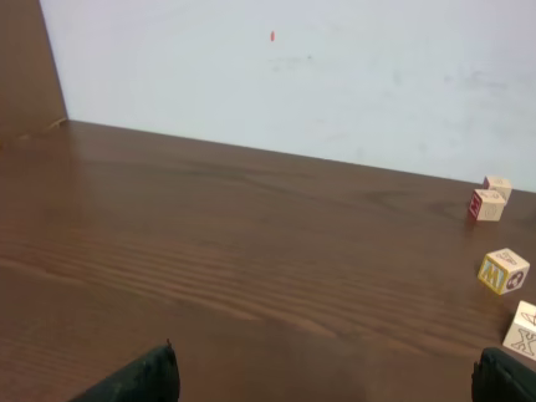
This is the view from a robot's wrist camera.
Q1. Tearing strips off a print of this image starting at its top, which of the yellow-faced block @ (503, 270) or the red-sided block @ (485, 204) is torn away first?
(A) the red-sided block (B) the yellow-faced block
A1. A

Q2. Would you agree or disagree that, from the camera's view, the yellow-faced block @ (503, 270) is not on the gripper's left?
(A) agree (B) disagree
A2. A

